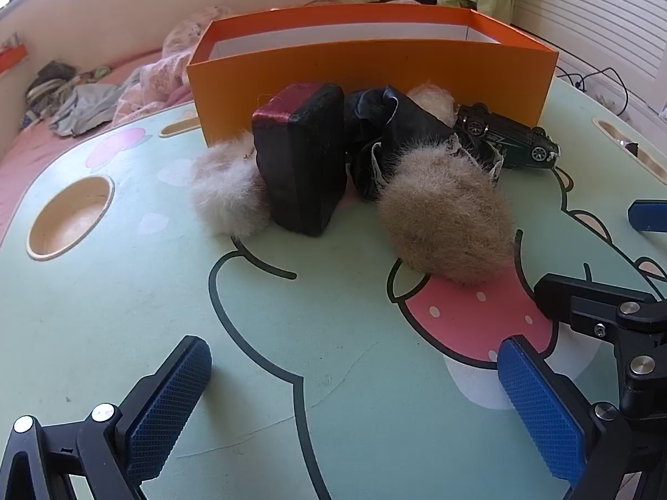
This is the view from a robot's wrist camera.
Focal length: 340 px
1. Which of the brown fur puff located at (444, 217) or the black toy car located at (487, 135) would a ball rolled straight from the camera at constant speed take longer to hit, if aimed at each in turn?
The black toy car.
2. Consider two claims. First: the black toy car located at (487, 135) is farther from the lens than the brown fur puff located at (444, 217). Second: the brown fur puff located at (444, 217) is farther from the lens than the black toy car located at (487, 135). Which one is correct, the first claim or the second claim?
The first claim.
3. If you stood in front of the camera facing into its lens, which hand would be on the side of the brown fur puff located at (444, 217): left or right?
Left.
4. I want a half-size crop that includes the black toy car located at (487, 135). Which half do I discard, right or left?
Left.
